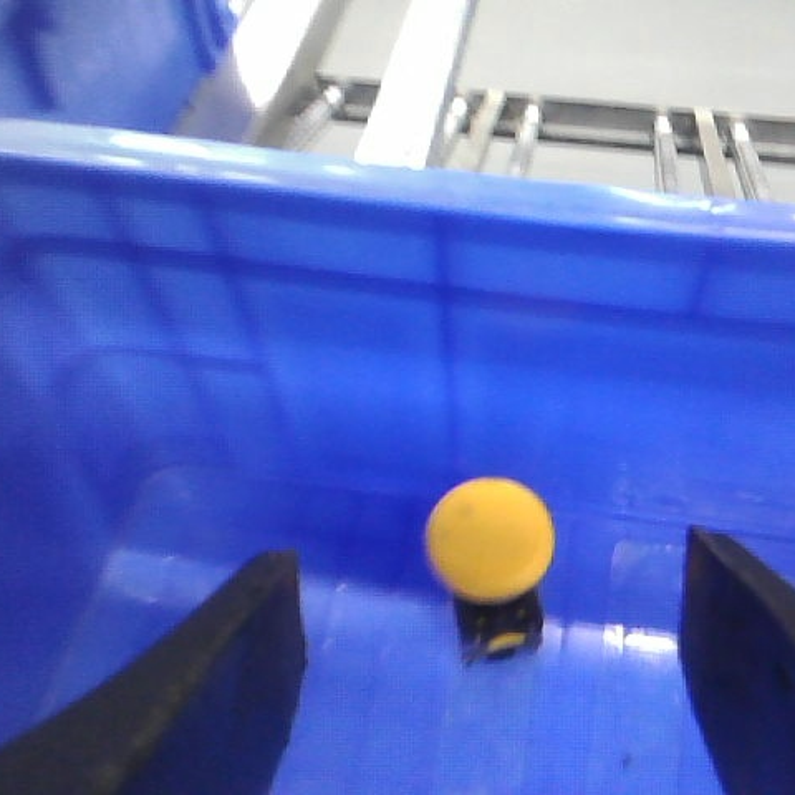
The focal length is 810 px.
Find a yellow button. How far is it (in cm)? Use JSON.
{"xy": [489, 534], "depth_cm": 23.3}
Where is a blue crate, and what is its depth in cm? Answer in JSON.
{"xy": [227, 351], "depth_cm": 25.9}
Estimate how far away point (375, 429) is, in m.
0.283
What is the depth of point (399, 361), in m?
0.249
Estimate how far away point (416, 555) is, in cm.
30.5
